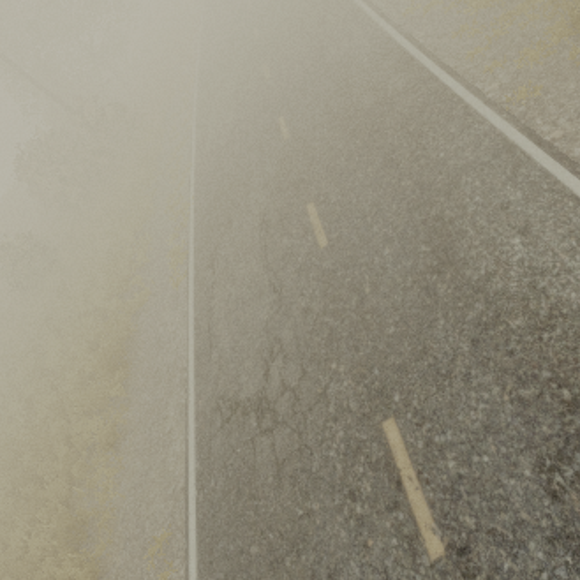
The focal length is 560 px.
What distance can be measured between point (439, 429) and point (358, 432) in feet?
3.79

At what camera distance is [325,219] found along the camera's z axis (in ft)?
36.5

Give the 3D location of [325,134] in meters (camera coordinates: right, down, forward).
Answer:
(0.81, -3.71, 13.29)

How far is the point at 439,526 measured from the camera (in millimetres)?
6207

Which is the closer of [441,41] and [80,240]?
[441,41]

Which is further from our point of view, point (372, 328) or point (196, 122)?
point (196, 122)

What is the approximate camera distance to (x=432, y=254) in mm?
8651

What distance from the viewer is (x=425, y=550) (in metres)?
6.15

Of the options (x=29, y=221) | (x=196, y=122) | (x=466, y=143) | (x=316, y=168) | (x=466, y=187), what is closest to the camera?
(x=466, y=187)

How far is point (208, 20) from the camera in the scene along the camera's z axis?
31.7 metres

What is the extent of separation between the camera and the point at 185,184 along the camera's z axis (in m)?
18.4

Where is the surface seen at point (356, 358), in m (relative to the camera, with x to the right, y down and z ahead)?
(0.96, 0.98, 8.38)

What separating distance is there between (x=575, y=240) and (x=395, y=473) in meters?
3.64

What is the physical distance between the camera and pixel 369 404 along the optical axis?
7.75m

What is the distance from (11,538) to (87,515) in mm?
2459

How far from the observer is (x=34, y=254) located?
74.1ft

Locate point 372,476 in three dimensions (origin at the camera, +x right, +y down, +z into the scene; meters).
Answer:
(0.99, 2.26, 7.08)

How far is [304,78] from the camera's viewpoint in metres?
16.3

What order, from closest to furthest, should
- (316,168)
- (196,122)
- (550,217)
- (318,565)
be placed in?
(318,565) → (550,217) → (316,168) → (196,122)

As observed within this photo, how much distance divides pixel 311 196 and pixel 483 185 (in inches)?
160

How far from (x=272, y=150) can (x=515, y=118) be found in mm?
6760

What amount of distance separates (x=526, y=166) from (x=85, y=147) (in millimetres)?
22112

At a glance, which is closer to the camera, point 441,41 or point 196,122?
point 441,41
